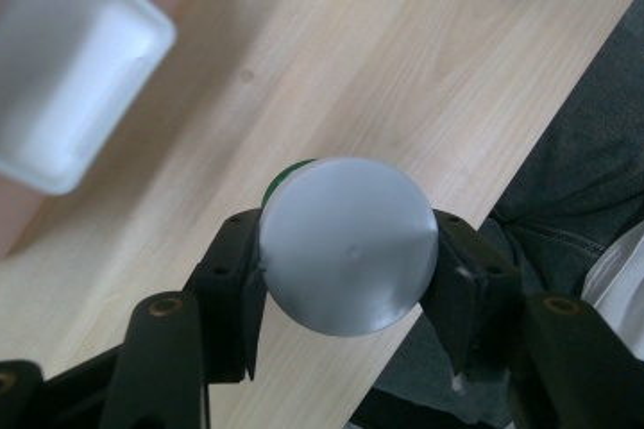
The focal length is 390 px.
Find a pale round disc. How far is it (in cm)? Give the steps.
Location: (347, 222)
Edge pixels: (260, 246), (437, 246)
Size in the image = 437 - 260 = 177 px
Actual size ≈ 4.0 cm
Distance from the camera = focal length · actual size / size in the image = 390 · 4.0 / 177 = 8.8 cm
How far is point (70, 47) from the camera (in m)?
0.08
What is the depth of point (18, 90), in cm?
7.7
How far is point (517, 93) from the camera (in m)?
0.22
